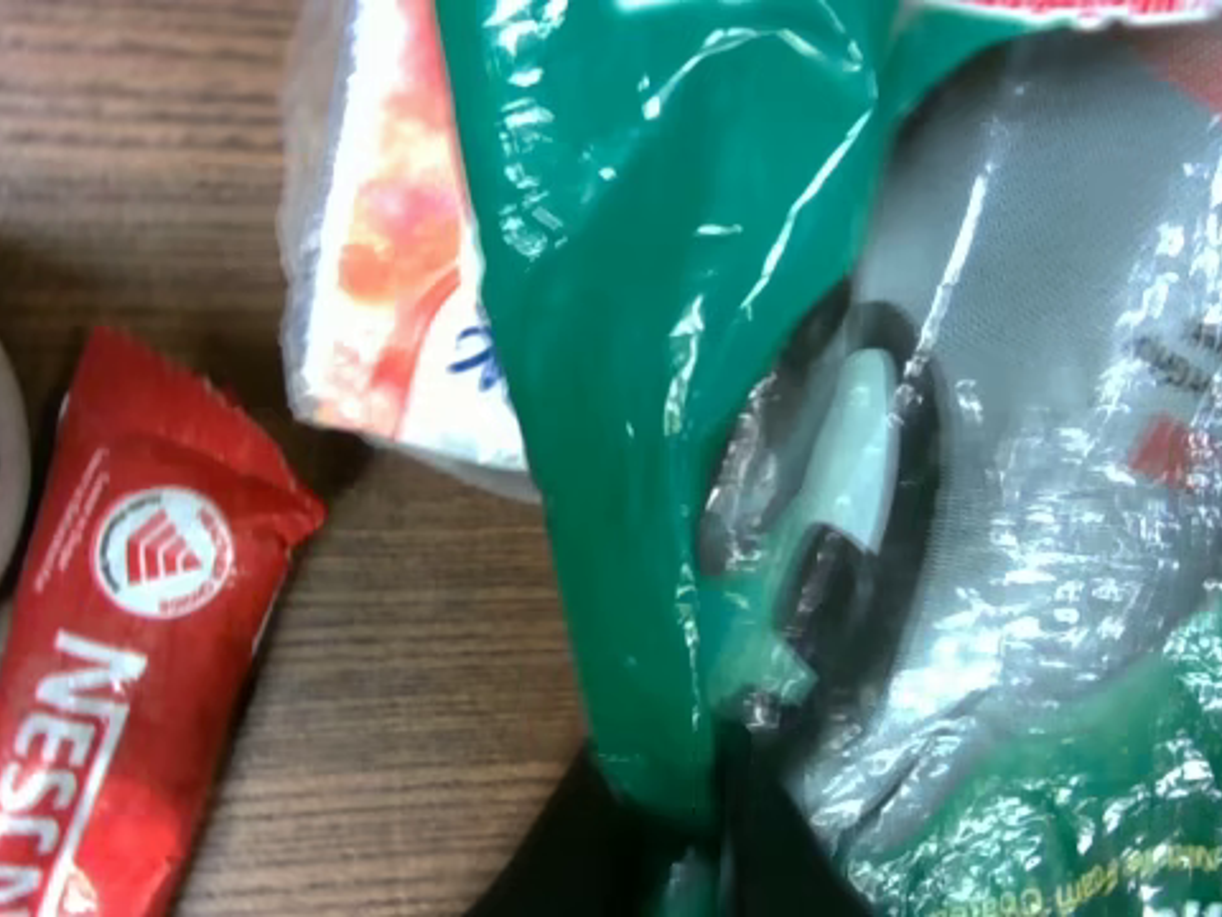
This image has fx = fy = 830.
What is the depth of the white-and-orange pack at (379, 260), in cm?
8.5
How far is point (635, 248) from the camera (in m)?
0.081
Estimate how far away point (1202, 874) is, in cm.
13.3
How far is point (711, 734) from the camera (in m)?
0.082
